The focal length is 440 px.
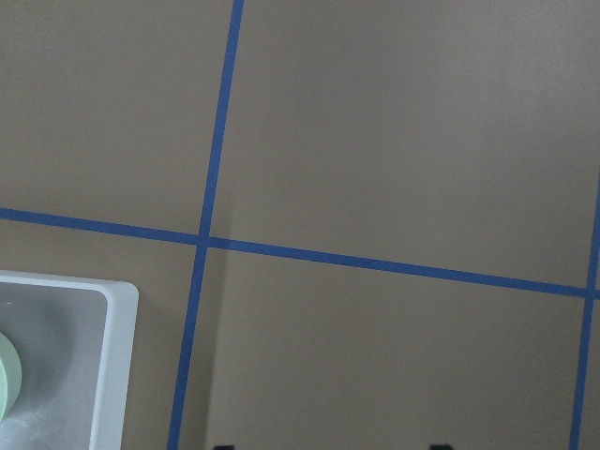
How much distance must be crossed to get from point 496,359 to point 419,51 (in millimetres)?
322

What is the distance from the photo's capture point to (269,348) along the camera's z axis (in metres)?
0.418

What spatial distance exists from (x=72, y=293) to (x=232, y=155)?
196 millimetres

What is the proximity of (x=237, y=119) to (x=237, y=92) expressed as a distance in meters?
0.027

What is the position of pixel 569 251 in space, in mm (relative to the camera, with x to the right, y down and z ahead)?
(279, 25, 451)

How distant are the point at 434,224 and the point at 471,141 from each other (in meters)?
0.094

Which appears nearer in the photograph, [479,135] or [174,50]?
[174,50]

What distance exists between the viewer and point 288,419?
16.45 inches

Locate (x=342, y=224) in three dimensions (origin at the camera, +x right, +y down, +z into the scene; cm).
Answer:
(4.2, -0.3, 42.9)

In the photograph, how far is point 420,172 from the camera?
43.9 centimetres

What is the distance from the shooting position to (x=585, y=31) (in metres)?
0.461

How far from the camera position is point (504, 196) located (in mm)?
446

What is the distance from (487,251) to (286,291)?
0.680ft

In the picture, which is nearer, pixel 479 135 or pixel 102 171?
pixel 102 171

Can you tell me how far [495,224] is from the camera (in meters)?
0.444

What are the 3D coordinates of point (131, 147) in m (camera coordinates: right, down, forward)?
(-0.159, -0.075, 0.412)

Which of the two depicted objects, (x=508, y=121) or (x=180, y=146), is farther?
(x=508, y=121)

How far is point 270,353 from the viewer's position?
0.418 m

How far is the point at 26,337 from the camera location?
1.302 feet

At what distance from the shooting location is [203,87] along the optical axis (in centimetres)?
42.0

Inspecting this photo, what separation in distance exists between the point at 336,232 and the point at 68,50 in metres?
0.306
